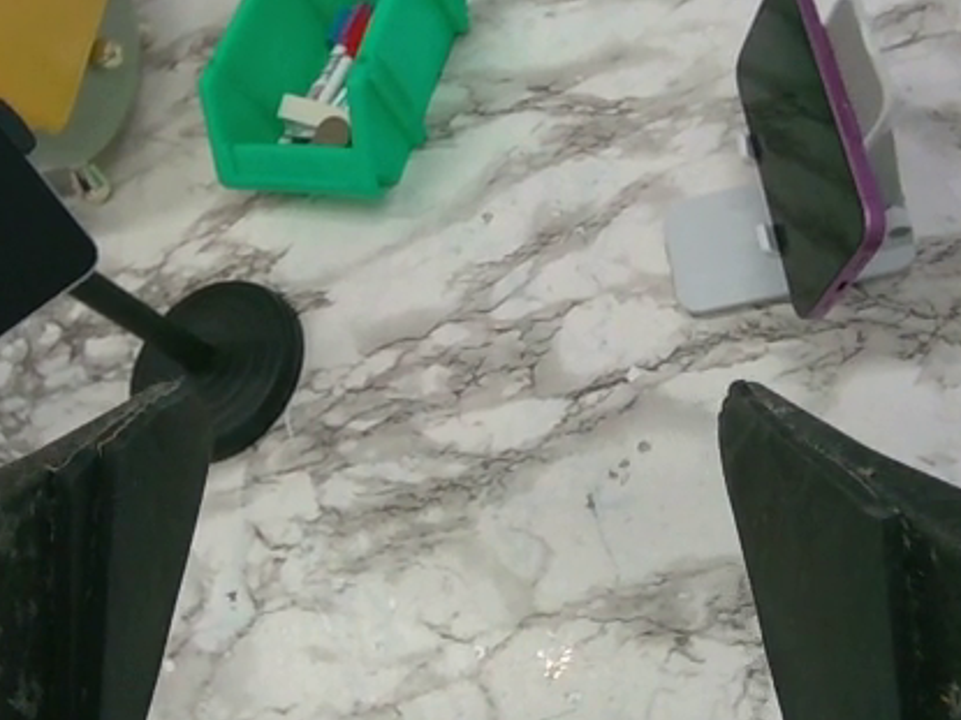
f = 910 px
Along the gripper's forward direction, how far do the fingertips have left to the white stand located at (721, 248), in centimetres?
Answer:
About 22 cm.
How far must the end effector move forward until its tips are level with the purple-edged phone, in centimetres?
Answer:
About 17 cm.
How far away along the pointing direction is the black stand located at (232, 339) from the gripper fingertips, in centimetres?
Answer:
About 24 cm.
